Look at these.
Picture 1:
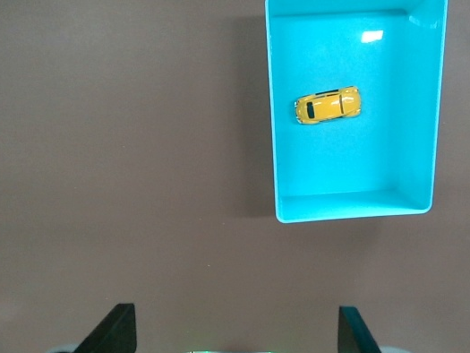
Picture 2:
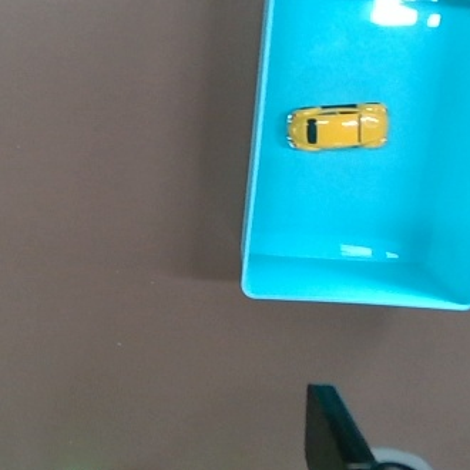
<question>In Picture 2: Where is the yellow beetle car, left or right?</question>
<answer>Right.</answer>
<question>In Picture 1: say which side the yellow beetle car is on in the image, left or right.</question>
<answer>Right.</answer>
